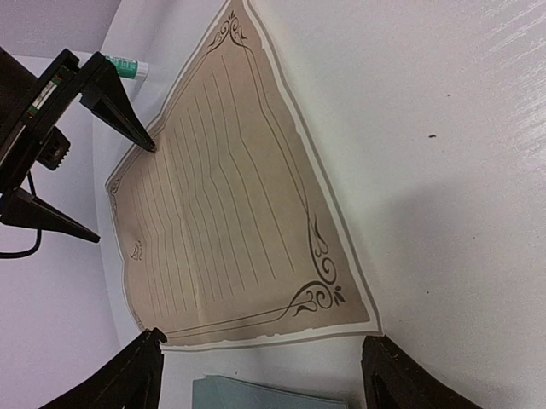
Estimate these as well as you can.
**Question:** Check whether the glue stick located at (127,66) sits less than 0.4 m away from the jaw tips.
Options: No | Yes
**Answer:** Yes

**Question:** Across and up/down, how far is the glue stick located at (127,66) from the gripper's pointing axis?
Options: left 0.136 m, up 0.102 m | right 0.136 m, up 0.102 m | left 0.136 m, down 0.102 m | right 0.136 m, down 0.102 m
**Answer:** left 0.136 m, up 0.102 m

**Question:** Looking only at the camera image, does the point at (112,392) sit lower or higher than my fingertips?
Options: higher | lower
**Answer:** lower

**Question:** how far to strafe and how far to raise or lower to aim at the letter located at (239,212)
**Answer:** left 0.013 m, up 0.017 m

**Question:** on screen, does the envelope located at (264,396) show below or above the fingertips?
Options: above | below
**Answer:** below

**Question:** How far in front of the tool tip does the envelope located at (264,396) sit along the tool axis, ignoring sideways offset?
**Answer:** 0.017 m

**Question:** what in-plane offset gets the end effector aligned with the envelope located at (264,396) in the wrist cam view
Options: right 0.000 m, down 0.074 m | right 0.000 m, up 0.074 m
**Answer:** right 0.000 m, down 0.074 m

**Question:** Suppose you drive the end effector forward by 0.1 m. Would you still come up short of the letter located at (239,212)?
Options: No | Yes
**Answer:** No

